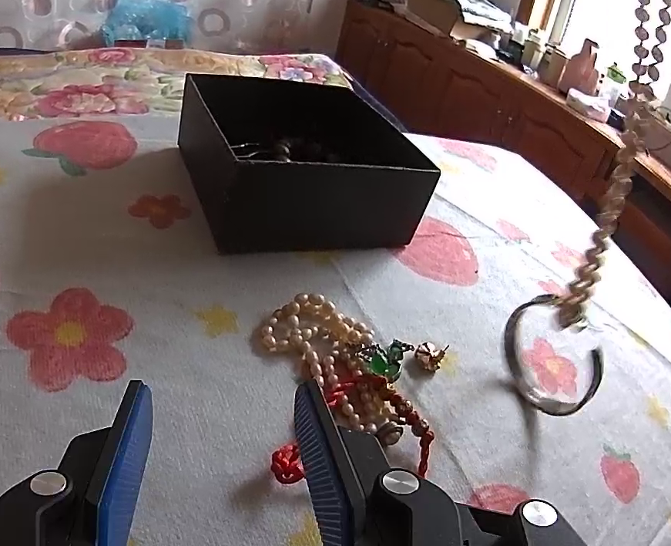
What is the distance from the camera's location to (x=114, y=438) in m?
0.083

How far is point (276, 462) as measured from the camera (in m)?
0.159

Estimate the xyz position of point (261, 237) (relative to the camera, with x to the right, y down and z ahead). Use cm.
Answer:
(-3.8, -1.8, 24.6)

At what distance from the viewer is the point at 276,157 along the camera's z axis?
0.297 meters

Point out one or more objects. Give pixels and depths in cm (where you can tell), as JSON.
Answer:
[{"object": "shiny metal bangle", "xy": [554, 352]}, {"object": "matt black cardboard box", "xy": [307, 171], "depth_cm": 22.8}, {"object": "glossy pearl-bead necklace", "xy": [619, 171]}]

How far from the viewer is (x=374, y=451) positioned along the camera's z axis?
91 mm

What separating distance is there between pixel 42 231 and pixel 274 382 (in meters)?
0.146

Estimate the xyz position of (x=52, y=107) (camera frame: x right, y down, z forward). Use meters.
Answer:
(-0.617, -0.382, 0.881)

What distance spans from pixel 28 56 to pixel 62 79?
0.193 m

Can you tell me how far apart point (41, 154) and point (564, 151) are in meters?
1.445

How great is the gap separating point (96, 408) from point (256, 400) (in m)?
0.064

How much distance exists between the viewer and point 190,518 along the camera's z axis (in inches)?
5.43

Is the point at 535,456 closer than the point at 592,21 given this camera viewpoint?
Yes

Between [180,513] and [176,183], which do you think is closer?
[180,513]

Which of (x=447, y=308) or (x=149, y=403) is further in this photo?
(x=447, y=308)

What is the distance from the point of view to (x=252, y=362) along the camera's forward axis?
0.647ft

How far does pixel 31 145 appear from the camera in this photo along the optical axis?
27.1 cm

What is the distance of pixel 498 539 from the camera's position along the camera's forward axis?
0.232 ft
